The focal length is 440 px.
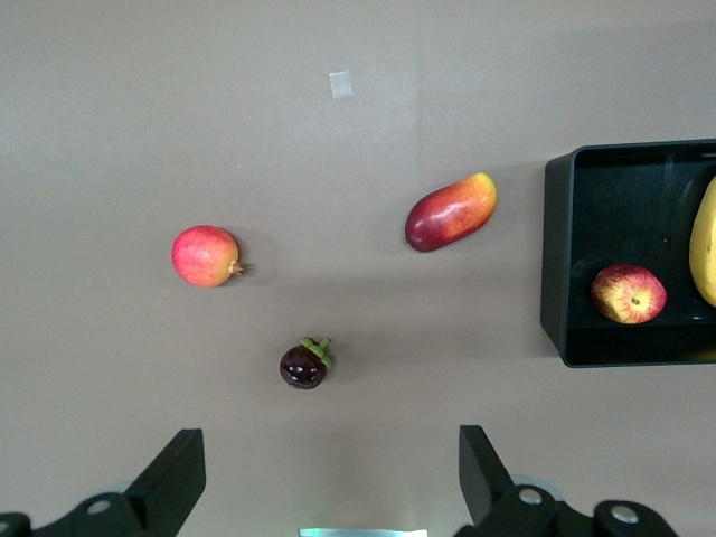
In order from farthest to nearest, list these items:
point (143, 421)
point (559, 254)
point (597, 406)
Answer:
point (143, 421), point (597, 406), point (559, 254)

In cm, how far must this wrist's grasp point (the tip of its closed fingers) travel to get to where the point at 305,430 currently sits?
49.8

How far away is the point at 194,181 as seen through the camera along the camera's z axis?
560mm

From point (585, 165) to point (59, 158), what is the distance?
670mm

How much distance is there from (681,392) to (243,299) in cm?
61.2

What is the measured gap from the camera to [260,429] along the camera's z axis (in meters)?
0.63

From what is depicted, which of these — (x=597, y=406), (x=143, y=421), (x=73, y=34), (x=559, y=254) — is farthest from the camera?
(x=143, y=421)

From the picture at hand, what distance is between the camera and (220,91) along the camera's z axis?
53.4cm

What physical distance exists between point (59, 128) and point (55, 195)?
88 mm

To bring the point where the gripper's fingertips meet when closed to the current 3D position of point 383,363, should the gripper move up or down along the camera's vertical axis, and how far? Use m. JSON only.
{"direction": "down", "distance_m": 0.061}

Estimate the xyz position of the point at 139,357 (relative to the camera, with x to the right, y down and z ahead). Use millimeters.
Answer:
(-320, 121, 620)

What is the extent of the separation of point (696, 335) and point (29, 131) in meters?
0.89

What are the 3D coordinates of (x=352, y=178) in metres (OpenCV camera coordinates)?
(-0.011, -0.120, 0.547)

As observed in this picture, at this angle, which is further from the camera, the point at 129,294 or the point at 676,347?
the point at 129,294

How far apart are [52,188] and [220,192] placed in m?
0.23

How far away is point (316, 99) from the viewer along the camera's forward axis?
0.53 metres

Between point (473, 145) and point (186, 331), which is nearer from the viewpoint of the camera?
point (473, 145)

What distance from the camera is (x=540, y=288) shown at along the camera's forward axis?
56.6 centimetres

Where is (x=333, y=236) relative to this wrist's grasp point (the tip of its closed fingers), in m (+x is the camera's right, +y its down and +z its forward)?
(-0.025, -0.110, 0.399)

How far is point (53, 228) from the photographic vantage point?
0.58 meters

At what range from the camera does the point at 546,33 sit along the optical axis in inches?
19.68

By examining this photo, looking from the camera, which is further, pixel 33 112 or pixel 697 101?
pixel 33 112

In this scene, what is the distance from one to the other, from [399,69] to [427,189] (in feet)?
0.48

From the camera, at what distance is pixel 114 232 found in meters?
0.58

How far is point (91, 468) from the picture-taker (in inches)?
26.23

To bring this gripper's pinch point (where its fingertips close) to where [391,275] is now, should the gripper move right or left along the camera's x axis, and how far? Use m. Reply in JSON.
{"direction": "right", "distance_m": 0.049}

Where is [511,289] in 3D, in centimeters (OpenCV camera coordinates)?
(19.7, 2.1, 56.8)
